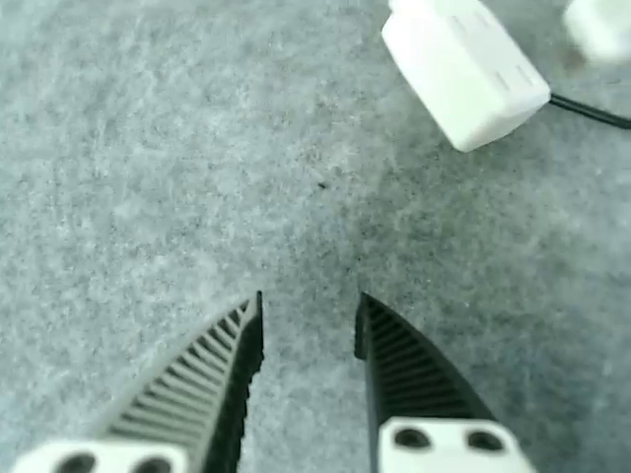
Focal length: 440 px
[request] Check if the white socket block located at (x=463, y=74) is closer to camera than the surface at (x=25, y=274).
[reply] yes
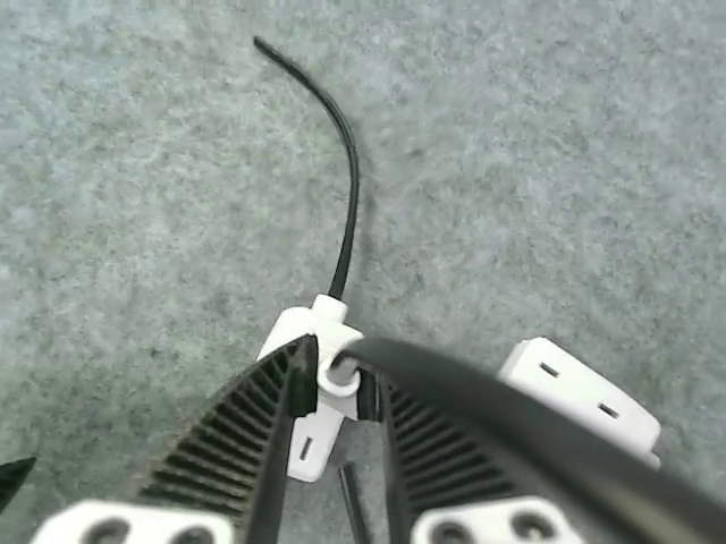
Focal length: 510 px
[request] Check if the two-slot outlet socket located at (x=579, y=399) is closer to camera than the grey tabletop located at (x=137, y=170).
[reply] yes
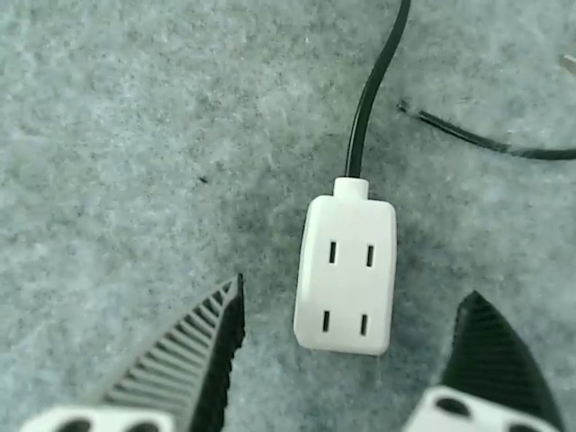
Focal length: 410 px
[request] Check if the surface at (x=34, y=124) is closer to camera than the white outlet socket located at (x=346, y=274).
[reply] no
